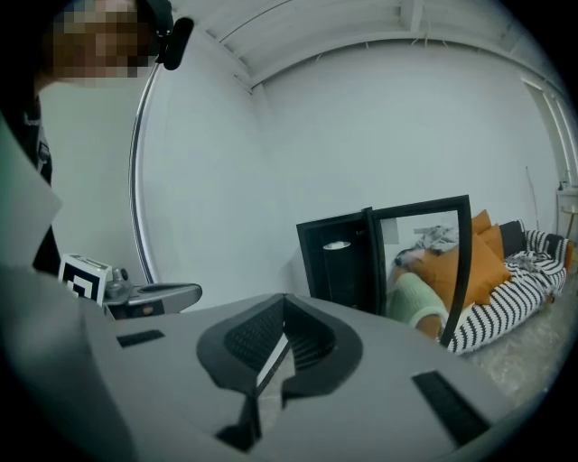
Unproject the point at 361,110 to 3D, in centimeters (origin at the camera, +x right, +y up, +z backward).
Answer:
(62.9, 102.8, -86.8)

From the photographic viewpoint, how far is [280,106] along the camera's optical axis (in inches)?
45.34

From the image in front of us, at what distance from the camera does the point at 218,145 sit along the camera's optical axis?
29.39 inches

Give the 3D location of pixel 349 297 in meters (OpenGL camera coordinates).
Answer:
(0.468, -0.523, -0.944)

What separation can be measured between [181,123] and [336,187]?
115.3cm

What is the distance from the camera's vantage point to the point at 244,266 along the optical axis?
79.0 centimetres

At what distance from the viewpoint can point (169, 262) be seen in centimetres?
43.2

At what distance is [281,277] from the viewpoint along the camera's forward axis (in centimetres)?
111.1

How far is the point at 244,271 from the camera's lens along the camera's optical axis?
0.784 metres

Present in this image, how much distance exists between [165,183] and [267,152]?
41.38 inches

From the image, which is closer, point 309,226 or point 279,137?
point 309,226

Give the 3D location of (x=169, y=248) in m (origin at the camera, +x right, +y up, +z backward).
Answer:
(-0.477, -0.076, -0.443)

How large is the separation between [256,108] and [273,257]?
164.6cm

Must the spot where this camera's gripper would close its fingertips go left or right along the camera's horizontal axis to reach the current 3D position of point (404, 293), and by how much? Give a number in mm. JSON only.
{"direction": "right", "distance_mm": 670}

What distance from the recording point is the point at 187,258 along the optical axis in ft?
1.655

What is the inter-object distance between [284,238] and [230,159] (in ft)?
2.616

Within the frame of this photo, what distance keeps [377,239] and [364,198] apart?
1.987 ft

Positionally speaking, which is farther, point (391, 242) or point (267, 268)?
point (267, 268)

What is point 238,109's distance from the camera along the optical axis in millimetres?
976

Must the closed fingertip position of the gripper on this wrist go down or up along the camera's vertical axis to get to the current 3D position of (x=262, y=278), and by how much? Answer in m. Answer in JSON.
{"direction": "down", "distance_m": 0.285}

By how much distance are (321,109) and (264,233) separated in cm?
123.9

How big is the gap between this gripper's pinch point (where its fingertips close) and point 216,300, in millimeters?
652

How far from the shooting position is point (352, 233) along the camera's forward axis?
0.695m

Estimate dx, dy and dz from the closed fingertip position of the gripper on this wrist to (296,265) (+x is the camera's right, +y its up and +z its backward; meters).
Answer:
(0.084, -0.287, -1.157)

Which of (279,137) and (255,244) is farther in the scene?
(279,137)

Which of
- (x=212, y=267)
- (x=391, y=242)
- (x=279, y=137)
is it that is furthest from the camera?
(x=279, y=137)

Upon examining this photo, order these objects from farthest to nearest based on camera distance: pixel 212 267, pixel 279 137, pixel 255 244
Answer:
1. pixel 279 137
2. pixel 255 244
3. pixel 212 267
